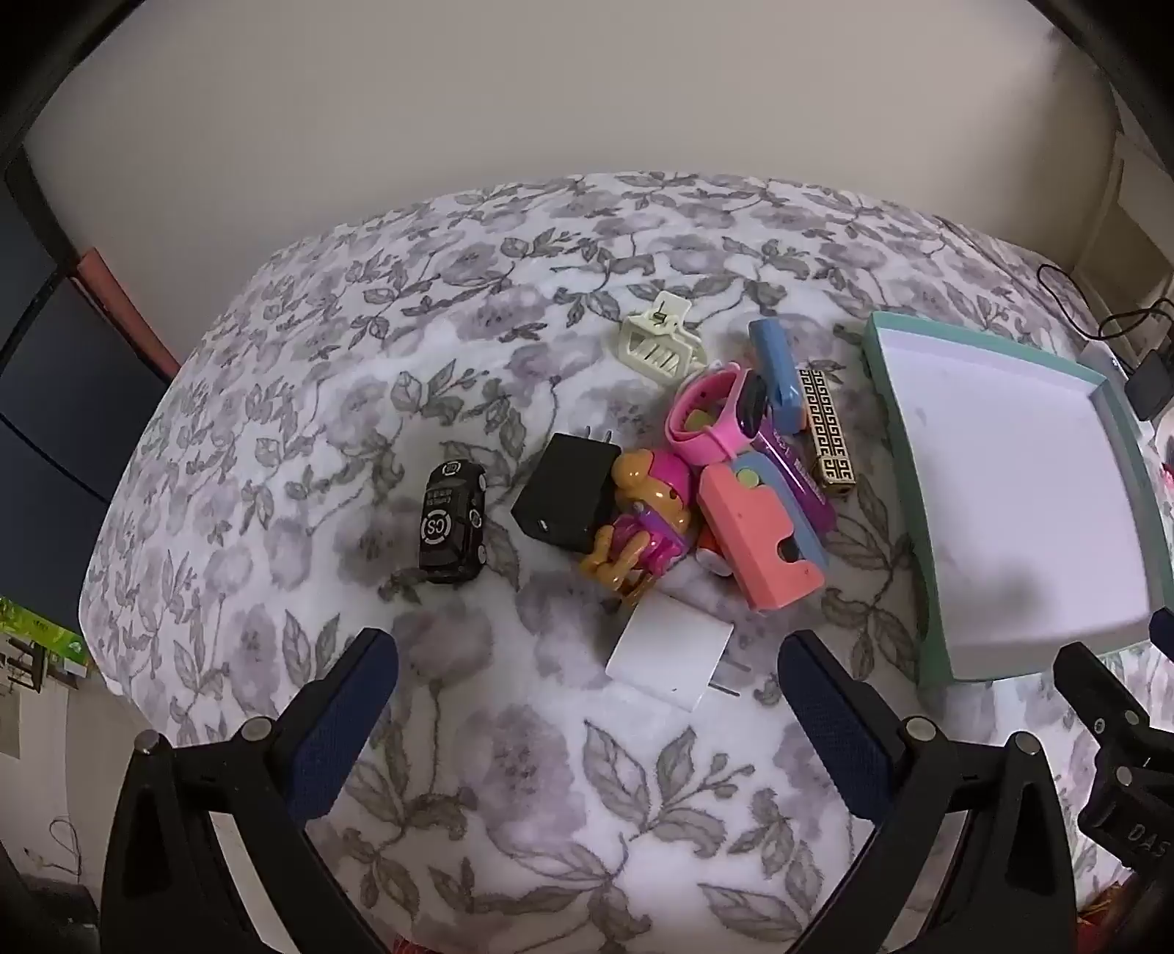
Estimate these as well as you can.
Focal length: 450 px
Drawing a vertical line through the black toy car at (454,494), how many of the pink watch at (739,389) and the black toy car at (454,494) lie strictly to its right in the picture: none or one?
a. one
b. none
a.
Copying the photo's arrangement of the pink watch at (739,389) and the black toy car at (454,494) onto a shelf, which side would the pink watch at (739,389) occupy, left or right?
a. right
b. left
a.
